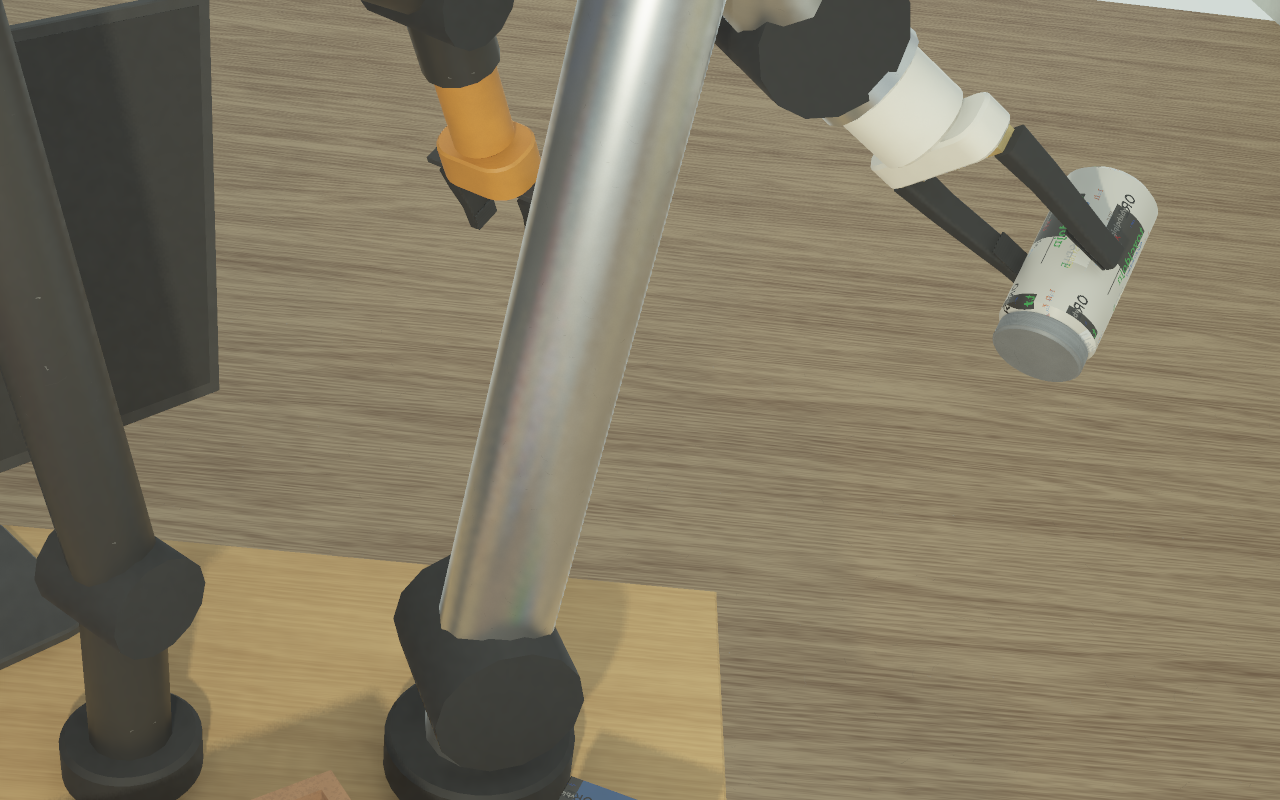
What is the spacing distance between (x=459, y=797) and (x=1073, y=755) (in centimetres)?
144.2

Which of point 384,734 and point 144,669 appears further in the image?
point 384,734

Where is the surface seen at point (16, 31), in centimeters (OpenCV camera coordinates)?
(-40.9, -24.1, 110.0)

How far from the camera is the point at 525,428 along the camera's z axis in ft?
3.358

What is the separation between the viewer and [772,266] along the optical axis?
11.410 ft

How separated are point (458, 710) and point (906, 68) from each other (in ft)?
1.648

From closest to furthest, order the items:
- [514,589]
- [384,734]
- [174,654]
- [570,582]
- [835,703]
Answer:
1. [514,589]
2. [384,734]
3. [174,654]
4. [570,582]
5. [835,703]

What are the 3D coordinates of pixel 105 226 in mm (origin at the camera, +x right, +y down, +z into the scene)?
(-389, -126, 1222)

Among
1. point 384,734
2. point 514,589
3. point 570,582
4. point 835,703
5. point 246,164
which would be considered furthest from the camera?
point 246,164

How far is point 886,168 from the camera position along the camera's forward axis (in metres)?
1.123

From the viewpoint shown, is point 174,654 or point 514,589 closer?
point 514,589

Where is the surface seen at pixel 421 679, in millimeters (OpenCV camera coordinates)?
(-147, 188, 1128)

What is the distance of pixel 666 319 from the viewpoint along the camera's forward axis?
324.6cm

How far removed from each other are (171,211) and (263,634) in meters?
0.332

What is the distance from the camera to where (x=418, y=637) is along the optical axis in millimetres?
1138

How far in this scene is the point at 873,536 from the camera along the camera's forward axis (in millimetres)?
2738

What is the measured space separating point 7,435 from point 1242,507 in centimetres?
227.9

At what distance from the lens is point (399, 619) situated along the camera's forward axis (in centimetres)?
117.3

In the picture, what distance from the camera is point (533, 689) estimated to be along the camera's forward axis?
3.651 feet

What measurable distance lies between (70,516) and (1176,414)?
2.554 m

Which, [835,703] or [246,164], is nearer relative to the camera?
[835,703]

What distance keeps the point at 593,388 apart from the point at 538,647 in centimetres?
19.7

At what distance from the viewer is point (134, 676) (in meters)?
1.096
